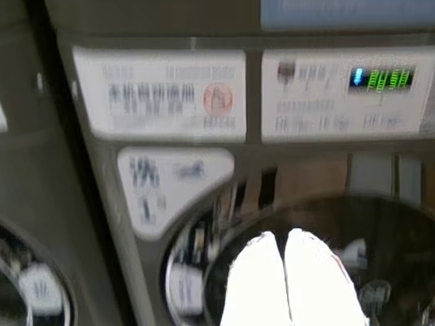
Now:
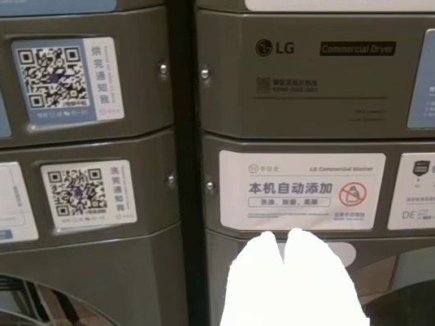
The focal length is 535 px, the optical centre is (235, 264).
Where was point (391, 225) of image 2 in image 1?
[265, 133]
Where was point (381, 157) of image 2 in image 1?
[241, 56]
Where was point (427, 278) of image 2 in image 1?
[319, 190]
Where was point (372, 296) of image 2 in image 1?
[263, 210]
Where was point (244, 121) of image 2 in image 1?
[85, 16]
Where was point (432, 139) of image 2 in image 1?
[293, 37]
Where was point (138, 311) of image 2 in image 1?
[34, 216]
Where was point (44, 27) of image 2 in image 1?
out of view
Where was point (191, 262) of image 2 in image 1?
[84, 168]
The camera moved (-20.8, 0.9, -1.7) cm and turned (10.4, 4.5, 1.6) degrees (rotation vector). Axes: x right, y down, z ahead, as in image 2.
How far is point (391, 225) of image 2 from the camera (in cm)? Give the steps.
Same point in image 1: (265, 133)
Lens distortion: small
With the camera's turn undone = (265, 133) rotated by (-10.4, -4.5, -1.6) degrees = (220, 233)
Disparity in x = 220 - 391 = -171 px
Pixels from centre = 220 - 235 = -15 px
Depth = (focal length × move right - pixels from centre × move ahead) / disparity = (535 × (-20.8) - (-15) × (-1.7)) / (-171) = (-11128 - 25.5) / (-171) = -11153.5 / (-171) = 65.2 cm
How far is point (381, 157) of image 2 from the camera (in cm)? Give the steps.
Same point in image 1: (241, 56)
Lens distortion: small
With the camera's turn undone = (241, 56) rotated by (-10.4, -4.5, -1.6) degrees = (195, 162)
Disparity in x = 195 - 381 = -186 px
Pixels from centre = 195 - 235 = -40 px
Depth = (focal length × move right - pixels from centre × move ahead) / disparity = (535 × (-20.8) - (-40) × (-1.7)) / (-186) = (-11128 - 68) / (-186) = -11196 / (-186) = 60.2 cm
